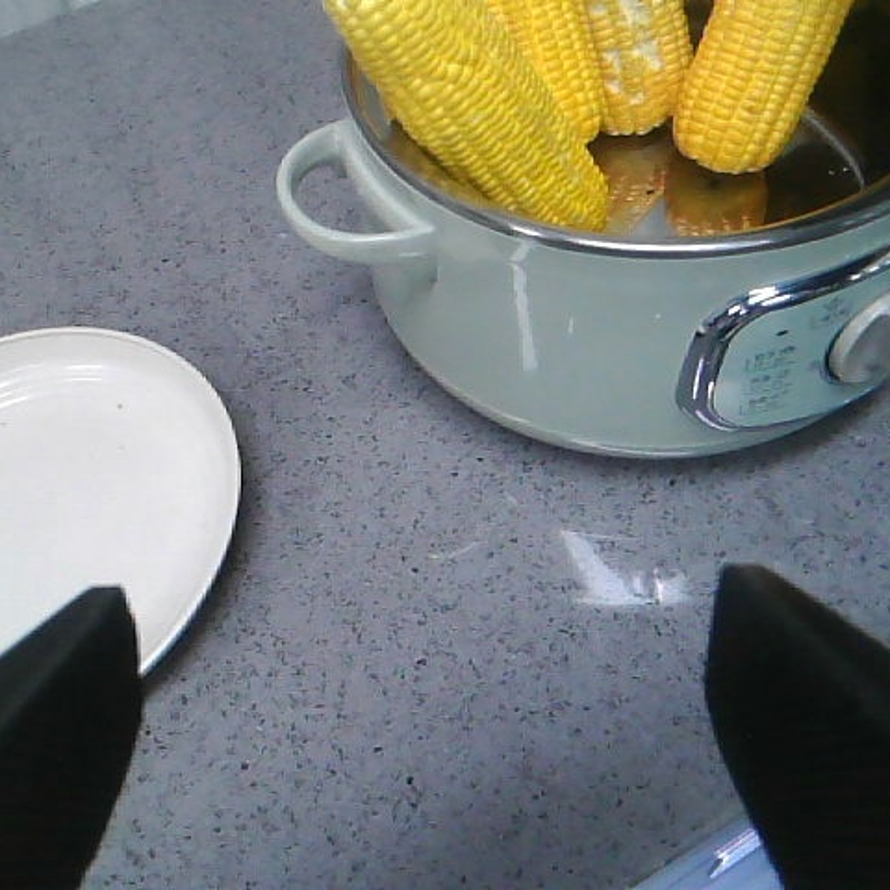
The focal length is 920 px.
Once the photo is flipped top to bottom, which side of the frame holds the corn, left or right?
Right
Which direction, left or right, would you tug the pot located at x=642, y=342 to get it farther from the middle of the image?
Right
